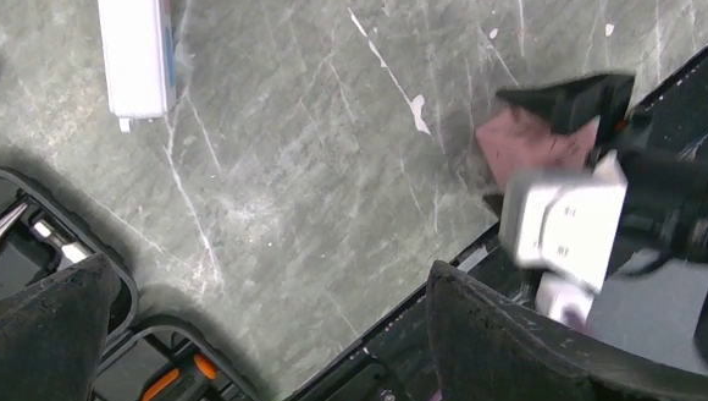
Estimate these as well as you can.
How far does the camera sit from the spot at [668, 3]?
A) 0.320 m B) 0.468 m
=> B) 0.468 m
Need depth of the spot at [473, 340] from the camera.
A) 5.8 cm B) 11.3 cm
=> B) 11.3 cm
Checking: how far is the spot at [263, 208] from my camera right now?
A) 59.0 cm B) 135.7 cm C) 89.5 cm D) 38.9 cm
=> D) 38.9 cm
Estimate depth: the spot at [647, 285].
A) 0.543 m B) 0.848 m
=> A) 0.543 m
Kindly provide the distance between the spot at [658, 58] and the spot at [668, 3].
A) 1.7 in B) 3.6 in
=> A) 1.7 in
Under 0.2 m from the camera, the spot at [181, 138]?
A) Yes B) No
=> B) No
